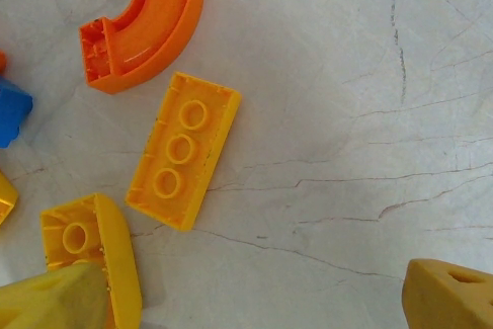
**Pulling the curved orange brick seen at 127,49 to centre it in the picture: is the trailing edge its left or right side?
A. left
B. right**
A

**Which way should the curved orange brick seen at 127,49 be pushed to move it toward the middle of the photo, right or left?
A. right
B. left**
A

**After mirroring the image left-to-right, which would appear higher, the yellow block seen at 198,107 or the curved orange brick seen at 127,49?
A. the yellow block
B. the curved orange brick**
B

